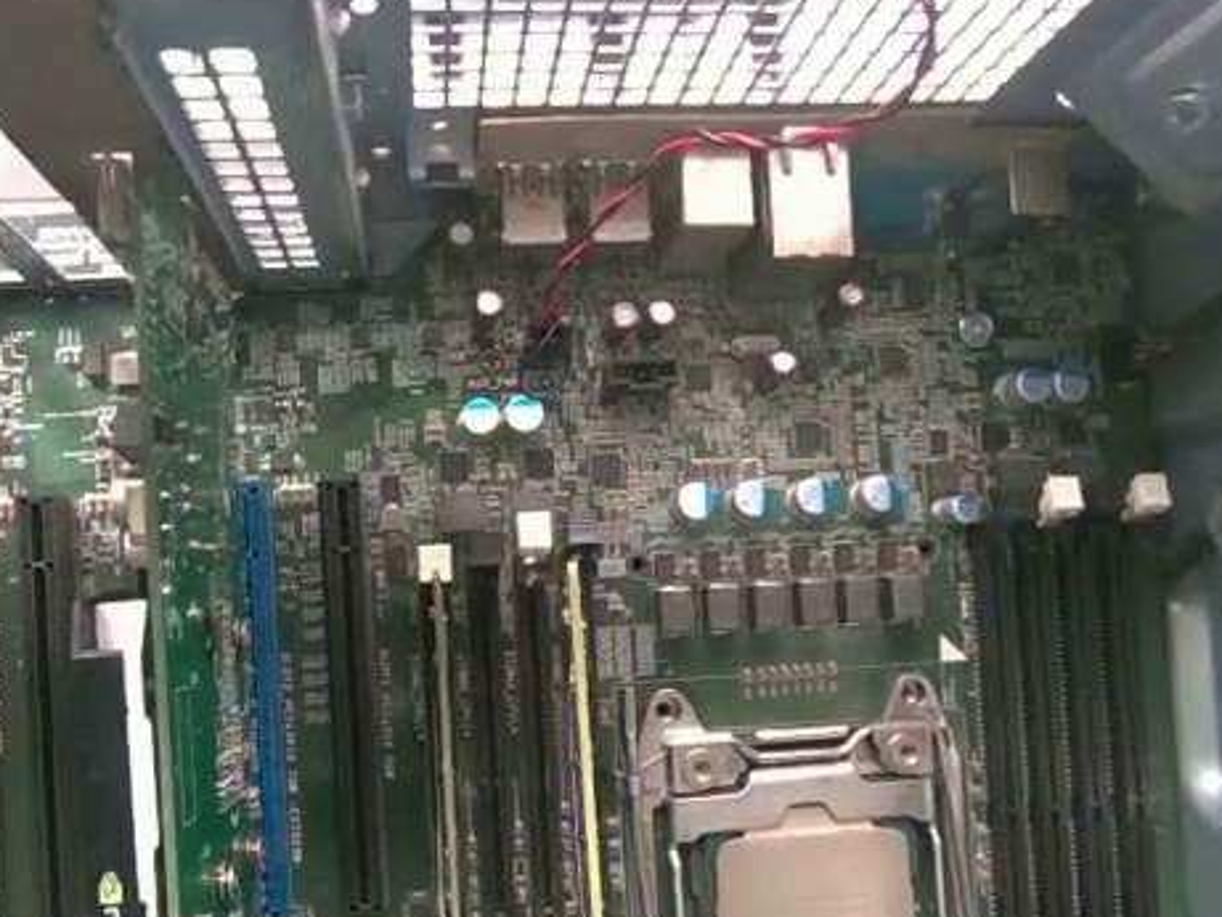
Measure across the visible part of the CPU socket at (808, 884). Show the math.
True span ≈ 7.6 cm
Endpoints: (633, 896), (971, 873)
Span in the image = √((971 − 633)² + (896 − 873)²) = 339 px
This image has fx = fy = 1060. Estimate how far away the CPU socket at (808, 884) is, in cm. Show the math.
Distance = focal length × true span / span in the image = 1060 × 7.6 / 339 = 23.8 cm
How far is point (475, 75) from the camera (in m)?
0.182
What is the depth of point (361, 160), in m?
0.210
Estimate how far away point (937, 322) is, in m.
0.240
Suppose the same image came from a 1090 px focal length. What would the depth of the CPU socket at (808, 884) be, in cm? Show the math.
Distance = focal length × true span / span in the image = 1090 × 7.6 / 339 = 24.4 cm
